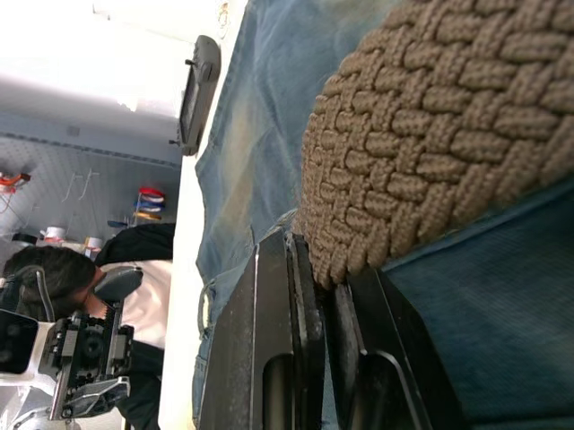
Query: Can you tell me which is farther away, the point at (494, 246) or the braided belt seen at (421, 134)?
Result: The point at (494, 246).
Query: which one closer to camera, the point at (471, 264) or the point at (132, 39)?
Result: The point at (471, 264).
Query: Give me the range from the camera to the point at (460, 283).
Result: Around 10.7cm.
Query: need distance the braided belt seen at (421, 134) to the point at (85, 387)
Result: Around 33.6cm.
